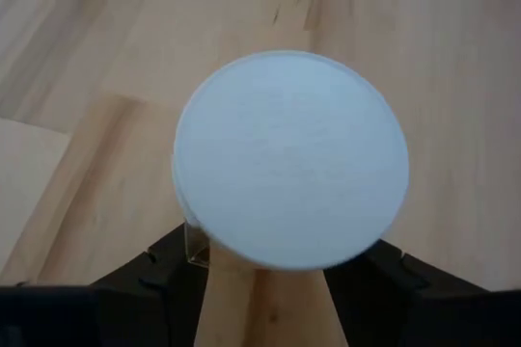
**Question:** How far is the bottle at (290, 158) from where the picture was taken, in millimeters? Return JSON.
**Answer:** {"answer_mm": 61}

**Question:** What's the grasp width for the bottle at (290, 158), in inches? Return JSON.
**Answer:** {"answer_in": 1.9}

